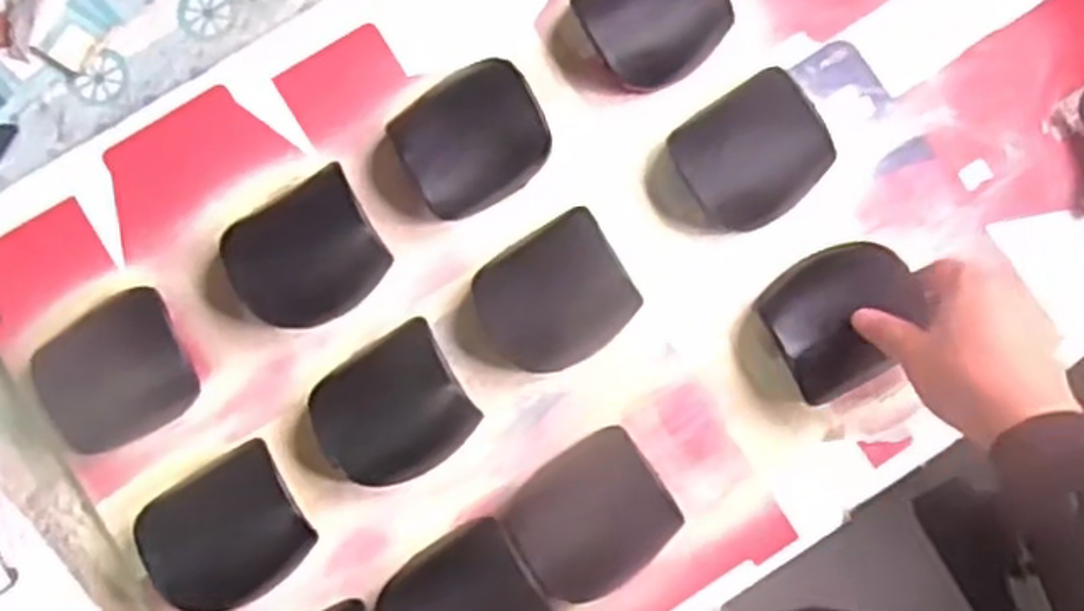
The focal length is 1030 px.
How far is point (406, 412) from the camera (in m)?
0.599
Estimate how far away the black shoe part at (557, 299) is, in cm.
64.2
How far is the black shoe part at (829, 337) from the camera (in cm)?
64.5
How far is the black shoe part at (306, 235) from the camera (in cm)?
64.2
